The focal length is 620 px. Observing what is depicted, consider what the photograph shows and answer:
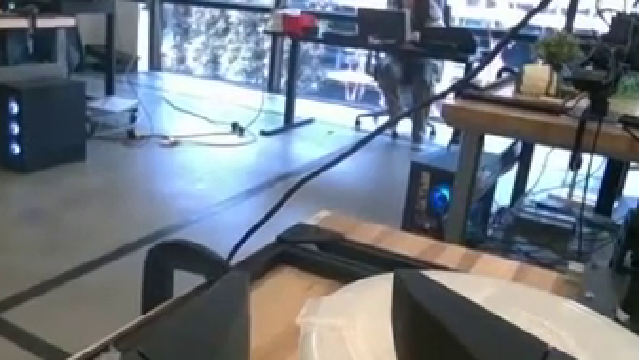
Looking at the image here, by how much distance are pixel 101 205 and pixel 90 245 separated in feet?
1.571

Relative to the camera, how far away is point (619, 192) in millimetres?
2948

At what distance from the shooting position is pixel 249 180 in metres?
3.639

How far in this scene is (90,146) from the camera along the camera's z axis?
13.077ft

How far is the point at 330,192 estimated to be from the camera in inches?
137.13

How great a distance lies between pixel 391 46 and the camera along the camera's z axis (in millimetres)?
3985

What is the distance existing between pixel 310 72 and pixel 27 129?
2.295 meters

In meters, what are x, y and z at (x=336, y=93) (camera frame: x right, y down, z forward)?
(0.122, -0.675, 4.828)

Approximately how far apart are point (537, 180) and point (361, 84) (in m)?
1.960

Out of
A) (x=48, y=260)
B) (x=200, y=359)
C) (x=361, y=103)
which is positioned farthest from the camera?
(x=361, y=103)

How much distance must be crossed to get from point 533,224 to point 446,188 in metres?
0.499

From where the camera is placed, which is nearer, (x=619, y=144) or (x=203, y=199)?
(x=619, y=144)

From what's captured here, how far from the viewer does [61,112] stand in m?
3.412

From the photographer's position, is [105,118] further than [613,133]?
Yes

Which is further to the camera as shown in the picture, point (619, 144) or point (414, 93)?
point (414, 93)

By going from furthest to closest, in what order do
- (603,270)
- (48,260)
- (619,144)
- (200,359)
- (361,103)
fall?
(361,103) → (48,260) → (619,144) → (603,270) → (200,359)

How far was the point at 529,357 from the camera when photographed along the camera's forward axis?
0.243 ft

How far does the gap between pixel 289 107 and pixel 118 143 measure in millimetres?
1343

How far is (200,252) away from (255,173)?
3.210 meters

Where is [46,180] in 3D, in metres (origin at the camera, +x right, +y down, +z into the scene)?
(-1.528, 0.005, 3.315)

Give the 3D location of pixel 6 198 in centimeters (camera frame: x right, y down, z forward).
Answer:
(-162.2, 9.3, 305.3)

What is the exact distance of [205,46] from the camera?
5.416 meters

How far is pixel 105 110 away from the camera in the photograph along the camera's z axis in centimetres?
434.1
